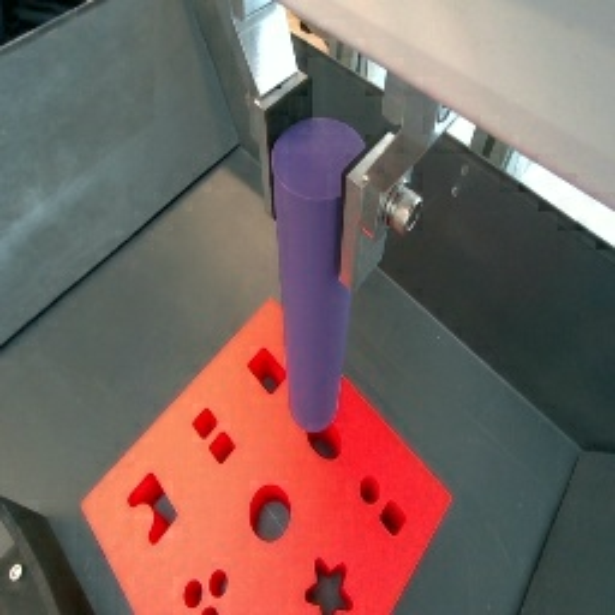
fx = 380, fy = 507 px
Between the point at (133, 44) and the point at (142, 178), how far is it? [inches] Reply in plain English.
They're about 5.1 inches apart.
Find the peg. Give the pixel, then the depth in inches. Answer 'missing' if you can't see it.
(308, 289), 5.9 inches
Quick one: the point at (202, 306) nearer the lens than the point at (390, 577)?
No
